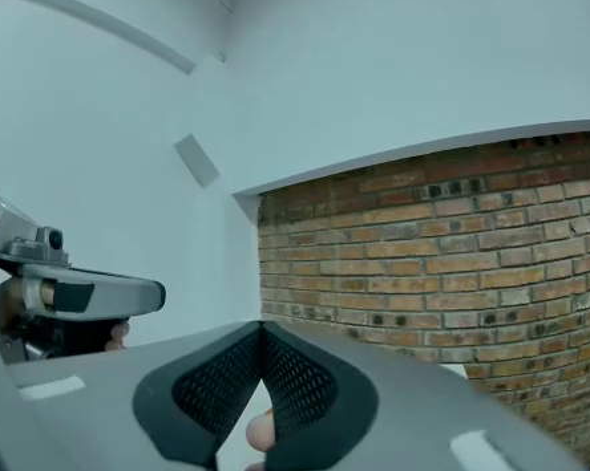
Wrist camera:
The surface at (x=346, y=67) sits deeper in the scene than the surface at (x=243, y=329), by 505 millimetres.
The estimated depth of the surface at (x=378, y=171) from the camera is 690 millimetres.
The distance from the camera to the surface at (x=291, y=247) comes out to 849 millimetres.
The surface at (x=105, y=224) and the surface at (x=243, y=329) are 736 millimetres apart.
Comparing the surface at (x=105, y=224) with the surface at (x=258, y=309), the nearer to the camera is the surface at (x=105, y=224).
